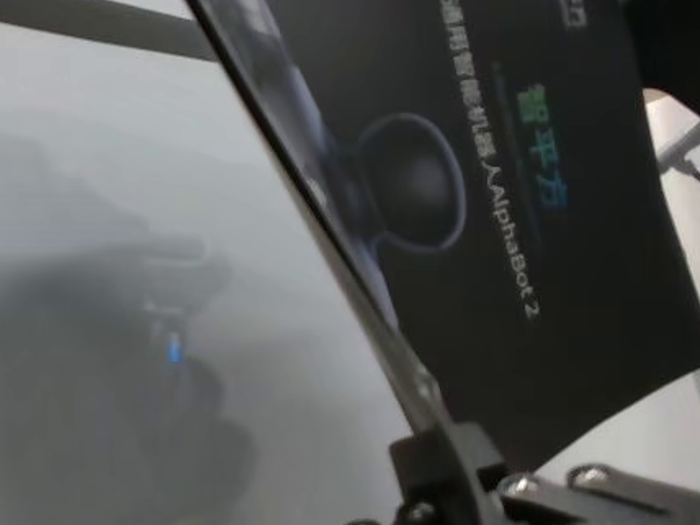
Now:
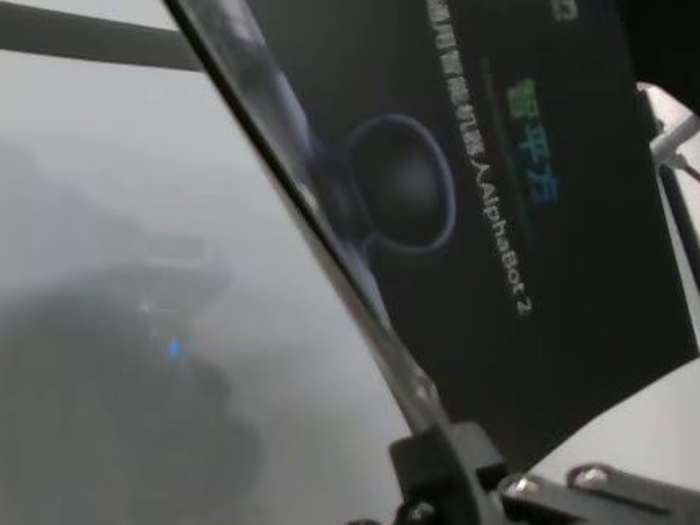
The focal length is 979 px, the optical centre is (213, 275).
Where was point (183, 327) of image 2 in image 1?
[180, 323]
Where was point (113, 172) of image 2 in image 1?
[112, 159]
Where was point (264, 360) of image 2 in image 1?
[260, 361]
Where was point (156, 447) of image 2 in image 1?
[150, 445]
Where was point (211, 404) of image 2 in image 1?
[207, 404]
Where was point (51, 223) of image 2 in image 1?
[48, 207]
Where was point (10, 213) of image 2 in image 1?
[6, 194]
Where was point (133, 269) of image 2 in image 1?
[130, 259]
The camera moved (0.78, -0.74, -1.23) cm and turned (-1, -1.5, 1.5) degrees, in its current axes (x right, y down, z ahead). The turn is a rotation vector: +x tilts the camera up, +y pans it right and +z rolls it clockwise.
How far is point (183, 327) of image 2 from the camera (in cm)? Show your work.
Same point in image 1: (180, 323)
Lens distortion: small
Corrected for the turn = (180, 323) rotated by (1, 1.5, -1.5) degrees = (207, 306)
Parallax in x = 207 - 183 = 24 px
Pixels from centre = 207 - 213 = -6 px
Depth = (focal length * move right - pixels from centre * move ahead) / parallax = (979 * 0.78 - (-6) * (-1.23)) / 24 = (763.62 - 7.38) / 24 = 756.24 / 24 = 31.5 cm
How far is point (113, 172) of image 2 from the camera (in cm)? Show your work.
Same point in image 1: (112, 159)
Lens distortion: small
Corrected for the turn = (112, 159) rotated by (1, 1.5, -1.5) degrees = (134, 144)
Parallax in y = 144 - 172 = -28 px
Pixels from centre = 144 - 275 = -131 px
Depth = (focal length * move down - pixels from centre * move ahead) / parallax = (979 * (-0.74) - (-131) * (-1.23)) / (-28) = (-724.46 - 161.13) / (-28) = -885.59 / (-28) = 31.6 cm
